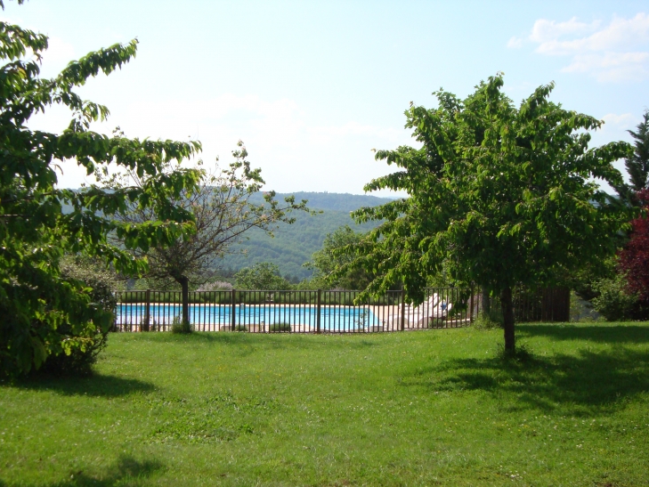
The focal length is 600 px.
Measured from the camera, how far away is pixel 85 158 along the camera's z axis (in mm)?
5338

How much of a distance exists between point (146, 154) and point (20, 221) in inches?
51.6

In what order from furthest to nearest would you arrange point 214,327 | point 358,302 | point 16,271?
point 214,327
point 358,302
point 16,271

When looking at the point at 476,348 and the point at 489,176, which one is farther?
the point at 476,348

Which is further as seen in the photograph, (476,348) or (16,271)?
(476,348)

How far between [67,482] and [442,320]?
54.6 feet

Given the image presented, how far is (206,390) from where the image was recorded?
423 inches

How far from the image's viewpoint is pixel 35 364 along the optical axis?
463 cm

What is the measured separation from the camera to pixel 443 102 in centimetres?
1696

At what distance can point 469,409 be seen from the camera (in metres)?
9.24

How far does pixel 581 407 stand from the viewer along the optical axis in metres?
8.97

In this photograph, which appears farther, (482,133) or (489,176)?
(482,133)

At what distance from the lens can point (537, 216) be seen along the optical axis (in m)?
9.62

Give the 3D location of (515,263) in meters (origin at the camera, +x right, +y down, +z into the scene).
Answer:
(3.23, 0.33, 10.14)

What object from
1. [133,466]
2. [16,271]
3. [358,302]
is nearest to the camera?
[16,271]

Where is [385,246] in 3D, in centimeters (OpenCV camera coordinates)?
(117, 5, 1166)

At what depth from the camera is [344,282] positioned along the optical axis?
111ft

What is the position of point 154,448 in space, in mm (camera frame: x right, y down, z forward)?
(-2034, 2449, 7194)

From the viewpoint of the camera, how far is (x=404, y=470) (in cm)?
661

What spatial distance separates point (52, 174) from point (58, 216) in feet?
2.08

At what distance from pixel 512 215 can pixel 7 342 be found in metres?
7.95

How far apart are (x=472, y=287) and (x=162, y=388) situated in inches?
261

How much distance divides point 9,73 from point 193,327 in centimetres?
1458
